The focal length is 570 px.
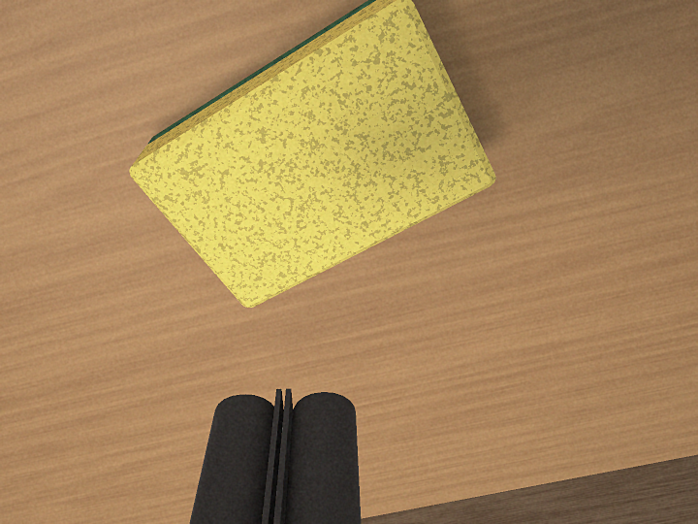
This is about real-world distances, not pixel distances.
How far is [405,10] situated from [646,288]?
145 mm

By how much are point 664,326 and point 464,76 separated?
0.439 feet

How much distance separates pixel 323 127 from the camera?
0.15 metres

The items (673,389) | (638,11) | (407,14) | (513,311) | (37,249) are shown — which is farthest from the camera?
(673,389)

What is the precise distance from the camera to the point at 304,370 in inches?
9.11

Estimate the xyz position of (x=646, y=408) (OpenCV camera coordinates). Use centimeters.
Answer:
(13.1, 6.4, 25.0)

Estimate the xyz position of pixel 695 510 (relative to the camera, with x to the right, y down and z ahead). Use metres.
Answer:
(0.336, 0.241, 0.550)

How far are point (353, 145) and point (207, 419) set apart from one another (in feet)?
0.49

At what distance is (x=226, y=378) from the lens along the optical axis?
23.2 centimetres

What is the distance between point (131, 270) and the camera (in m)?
0.20

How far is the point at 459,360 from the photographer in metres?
0.23

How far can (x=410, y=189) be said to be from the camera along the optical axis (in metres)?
0.16

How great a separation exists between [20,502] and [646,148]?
0.31m

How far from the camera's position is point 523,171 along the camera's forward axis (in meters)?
0.19

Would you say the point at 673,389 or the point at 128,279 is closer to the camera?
the point at 128,279

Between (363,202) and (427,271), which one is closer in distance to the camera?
(363,202)

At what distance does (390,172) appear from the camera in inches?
6.22
